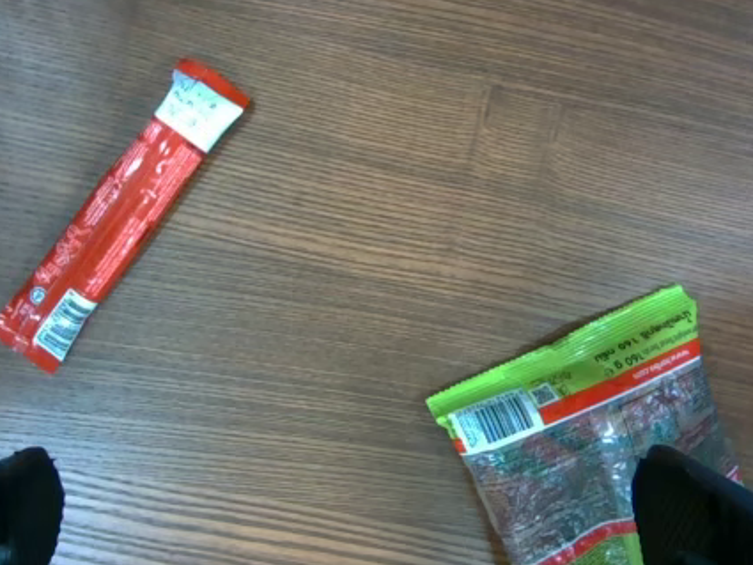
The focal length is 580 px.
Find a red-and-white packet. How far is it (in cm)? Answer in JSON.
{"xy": [36, 326], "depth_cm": 25.3}
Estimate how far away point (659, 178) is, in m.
0.285
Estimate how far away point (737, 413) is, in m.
0.304
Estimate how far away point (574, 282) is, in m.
0.286
